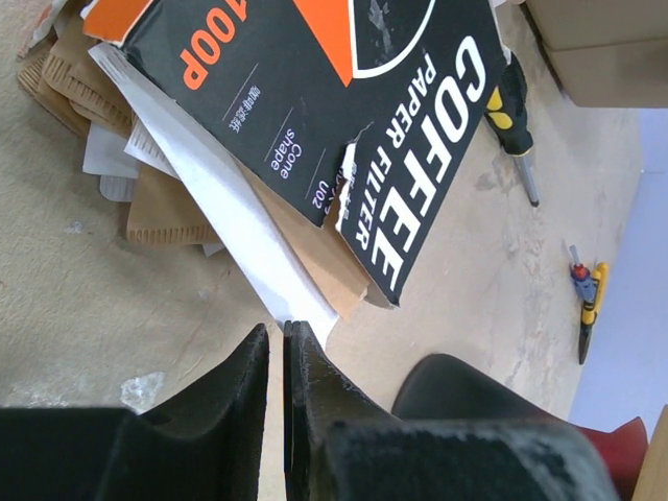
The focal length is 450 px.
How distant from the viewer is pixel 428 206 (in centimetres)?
18.3

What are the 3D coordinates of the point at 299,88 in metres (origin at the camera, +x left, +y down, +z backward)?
(0.009, -0.043, -0.119)

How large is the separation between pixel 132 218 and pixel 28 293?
0.122ft

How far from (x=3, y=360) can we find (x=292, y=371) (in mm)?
91

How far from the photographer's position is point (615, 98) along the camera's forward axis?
0.396 meters

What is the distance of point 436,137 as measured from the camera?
179mm

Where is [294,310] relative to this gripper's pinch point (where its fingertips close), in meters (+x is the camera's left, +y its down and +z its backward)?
(-0.004, -0.006, 0.003)

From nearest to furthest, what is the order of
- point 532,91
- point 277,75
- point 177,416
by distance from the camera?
point 177,416
point 277,75
point 532,91

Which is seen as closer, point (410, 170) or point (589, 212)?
point (410, 170)

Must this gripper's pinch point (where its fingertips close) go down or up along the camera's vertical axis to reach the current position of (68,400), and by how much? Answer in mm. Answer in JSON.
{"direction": "down", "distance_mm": 23}

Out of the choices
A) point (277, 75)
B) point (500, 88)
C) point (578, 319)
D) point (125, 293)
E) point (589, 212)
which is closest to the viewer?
point (277, 75)

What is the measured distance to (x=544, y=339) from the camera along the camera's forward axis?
547mm

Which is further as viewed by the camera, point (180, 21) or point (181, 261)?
point (181, 261)

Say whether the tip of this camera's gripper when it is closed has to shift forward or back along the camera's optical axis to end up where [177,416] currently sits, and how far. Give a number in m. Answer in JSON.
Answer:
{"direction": "back", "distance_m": 0.076}

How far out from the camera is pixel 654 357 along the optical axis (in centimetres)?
75.6

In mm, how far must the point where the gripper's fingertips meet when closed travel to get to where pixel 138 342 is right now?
54

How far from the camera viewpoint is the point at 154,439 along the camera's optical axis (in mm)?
37

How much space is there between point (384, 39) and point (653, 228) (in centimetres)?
89.0

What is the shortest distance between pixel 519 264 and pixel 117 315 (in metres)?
0.376

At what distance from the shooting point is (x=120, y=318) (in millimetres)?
149

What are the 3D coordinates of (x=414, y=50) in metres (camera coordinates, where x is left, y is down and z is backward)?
(-0.028, -0.069, -0.157)

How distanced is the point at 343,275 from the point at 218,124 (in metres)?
0.069

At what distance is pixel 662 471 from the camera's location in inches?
8.15

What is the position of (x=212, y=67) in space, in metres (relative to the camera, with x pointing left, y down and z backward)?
(0.027, -0.041, -0.099)

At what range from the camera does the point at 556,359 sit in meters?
0.614

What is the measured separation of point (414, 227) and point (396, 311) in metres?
0.114
